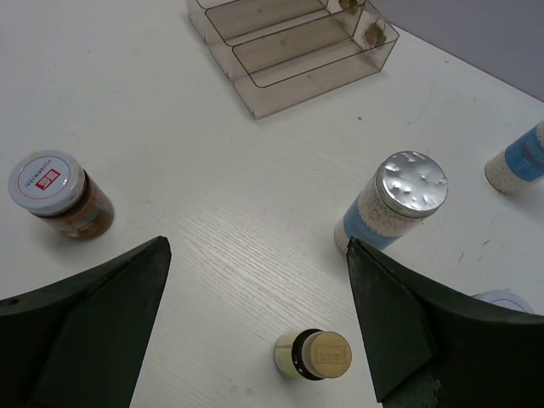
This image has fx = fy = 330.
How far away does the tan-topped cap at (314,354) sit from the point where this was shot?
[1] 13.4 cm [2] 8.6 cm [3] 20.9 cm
[3] 20.9 cm
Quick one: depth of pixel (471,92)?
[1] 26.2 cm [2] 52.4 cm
[2] 52.4 cm
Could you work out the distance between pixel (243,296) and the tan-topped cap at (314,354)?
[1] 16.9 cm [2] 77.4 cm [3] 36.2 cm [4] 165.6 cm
[1] 16.9 cm
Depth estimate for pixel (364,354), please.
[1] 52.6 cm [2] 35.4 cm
[2] 35.4 cm
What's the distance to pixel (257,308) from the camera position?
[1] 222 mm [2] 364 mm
[2] 364 mm
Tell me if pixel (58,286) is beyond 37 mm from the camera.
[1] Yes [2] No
[1] Yes
